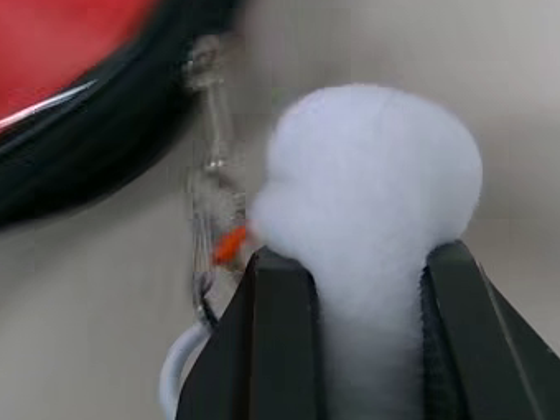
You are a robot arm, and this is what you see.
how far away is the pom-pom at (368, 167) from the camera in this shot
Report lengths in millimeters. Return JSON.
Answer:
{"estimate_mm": 77}
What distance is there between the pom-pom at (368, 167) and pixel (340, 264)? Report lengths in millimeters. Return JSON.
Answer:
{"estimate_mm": 13}
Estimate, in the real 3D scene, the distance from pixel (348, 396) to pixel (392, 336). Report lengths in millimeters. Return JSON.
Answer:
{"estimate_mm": 8}
